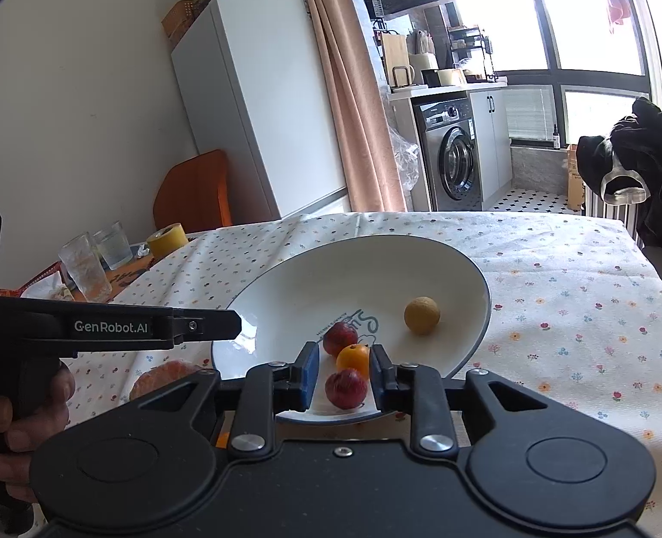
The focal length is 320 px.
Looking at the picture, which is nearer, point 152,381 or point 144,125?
point 152,381

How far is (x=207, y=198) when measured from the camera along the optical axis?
112.1cm

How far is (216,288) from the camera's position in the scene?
0.39 meters

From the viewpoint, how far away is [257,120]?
947 mm

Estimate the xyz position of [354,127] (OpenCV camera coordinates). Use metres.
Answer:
(0.088, -0.541, 1.145)

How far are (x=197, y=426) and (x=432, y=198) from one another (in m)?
1.71

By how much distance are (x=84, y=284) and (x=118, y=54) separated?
1191mm

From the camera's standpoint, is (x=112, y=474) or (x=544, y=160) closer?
(x=112, y=474)

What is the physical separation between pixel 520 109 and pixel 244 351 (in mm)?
2827

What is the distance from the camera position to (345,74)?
41.26 inches

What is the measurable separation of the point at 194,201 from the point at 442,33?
2.43 meters

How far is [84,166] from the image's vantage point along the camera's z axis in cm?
99.2

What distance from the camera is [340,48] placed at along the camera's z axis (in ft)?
3.34

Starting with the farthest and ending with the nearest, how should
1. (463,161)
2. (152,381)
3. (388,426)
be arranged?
(463,161) > (152,381) > (388,426)

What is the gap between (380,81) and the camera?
1.16m

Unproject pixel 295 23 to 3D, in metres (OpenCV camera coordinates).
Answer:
(-0.140, -0.907, 0.921)

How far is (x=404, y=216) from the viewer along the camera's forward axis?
0.44 m

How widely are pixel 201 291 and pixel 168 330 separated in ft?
0.96

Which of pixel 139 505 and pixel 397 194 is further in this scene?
pixel 397 194

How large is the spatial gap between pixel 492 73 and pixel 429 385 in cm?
281.0

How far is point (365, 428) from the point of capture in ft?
0.56

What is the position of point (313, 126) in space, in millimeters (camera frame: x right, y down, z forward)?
(-68, -520, 1092)

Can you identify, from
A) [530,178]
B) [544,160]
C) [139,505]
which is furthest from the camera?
[530,178]
